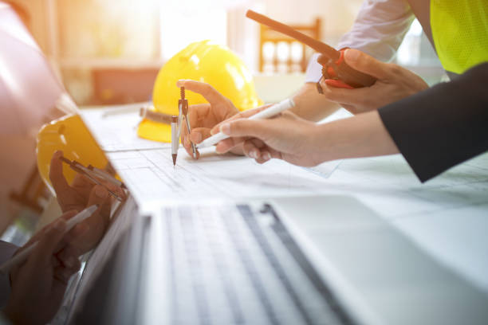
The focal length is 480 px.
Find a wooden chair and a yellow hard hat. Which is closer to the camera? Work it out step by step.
Wooden chair: pixel (285, 49), depth ~ 266.7 cm
Yellow hard hat: pixel (199, 70), depth ~ 97.6 cm
Depths: 97.6 < 266.7
Closer to the camera: yellow hard hat
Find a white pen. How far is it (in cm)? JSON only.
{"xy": [255, 116], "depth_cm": 66.1}
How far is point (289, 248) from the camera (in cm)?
48.2
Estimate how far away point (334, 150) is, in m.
0.630
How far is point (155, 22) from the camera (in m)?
3.474
